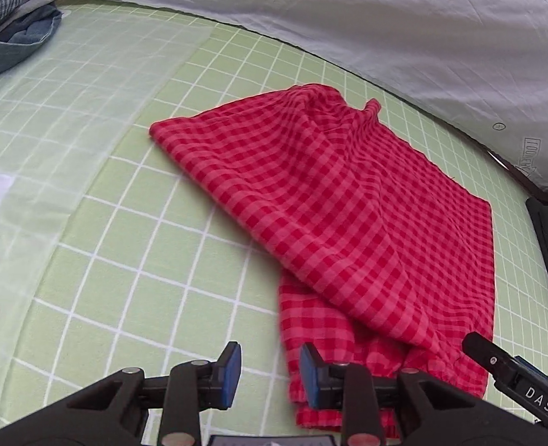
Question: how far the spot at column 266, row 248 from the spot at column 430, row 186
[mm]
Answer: 286 mm

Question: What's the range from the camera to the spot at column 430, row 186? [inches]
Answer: 15.8 in

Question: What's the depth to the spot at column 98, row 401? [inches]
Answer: 2.7 in

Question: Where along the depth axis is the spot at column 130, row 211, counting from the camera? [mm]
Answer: 238 mm

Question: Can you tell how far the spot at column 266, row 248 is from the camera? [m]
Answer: 0.240 m

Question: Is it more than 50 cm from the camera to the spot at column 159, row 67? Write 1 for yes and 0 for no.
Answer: 0

